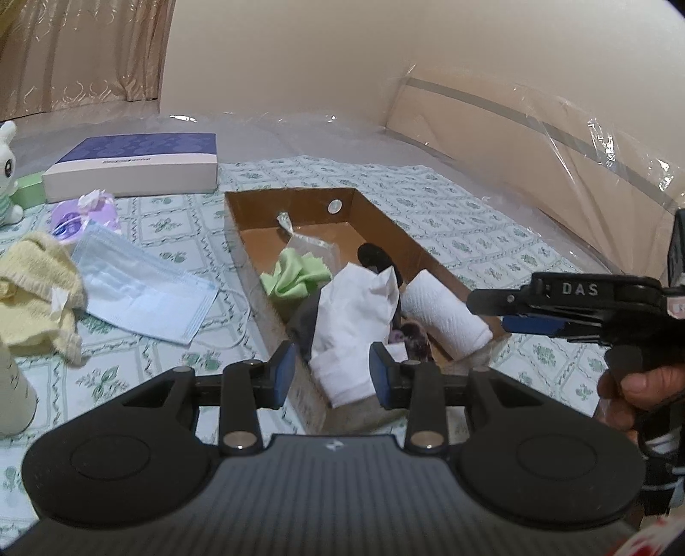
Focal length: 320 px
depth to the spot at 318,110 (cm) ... 143.4
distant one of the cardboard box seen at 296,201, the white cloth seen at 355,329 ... cardboard box
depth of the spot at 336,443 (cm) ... 6.0
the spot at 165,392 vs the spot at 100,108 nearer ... spot at 165,392
